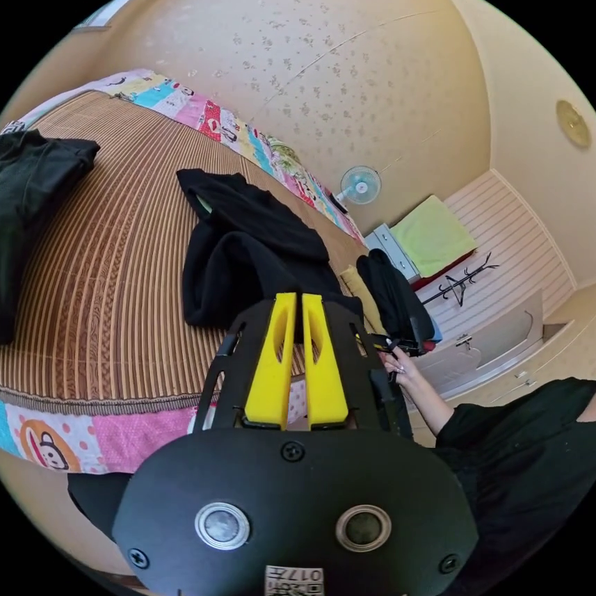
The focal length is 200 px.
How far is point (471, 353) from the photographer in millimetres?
1967

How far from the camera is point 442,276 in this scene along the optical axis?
2.557m

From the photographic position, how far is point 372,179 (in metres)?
1.697

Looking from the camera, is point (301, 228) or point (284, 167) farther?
point (284, 167)

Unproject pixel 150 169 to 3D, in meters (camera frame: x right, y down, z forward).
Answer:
(-0.378, -0.327, 0.353)

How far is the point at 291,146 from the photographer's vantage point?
1552mm

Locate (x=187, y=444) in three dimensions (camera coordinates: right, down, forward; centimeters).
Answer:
(-3.5, 4.5, 4.6)

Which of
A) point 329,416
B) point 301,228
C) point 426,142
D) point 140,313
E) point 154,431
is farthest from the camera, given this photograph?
point 426,142

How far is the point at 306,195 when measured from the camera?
4.236 feet

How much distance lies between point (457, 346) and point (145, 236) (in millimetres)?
3129

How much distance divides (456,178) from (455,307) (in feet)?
6.845

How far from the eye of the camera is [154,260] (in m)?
0.285

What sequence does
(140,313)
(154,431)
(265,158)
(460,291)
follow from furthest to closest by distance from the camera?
(460,291), (265,158), (140,313), (154,431)

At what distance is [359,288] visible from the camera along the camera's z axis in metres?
0.846

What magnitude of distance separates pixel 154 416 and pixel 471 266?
11.398 ft

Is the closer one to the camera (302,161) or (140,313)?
(140,313)

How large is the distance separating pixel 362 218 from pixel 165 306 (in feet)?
9.623

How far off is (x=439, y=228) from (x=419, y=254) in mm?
516

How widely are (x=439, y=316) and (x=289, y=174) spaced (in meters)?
2.896

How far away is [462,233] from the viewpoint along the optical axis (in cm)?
211.8

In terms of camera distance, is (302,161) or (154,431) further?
(302,161)

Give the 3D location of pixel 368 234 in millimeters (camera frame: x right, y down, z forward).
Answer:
(1132, -1037, 2971)

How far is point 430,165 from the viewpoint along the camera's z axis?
1.952m
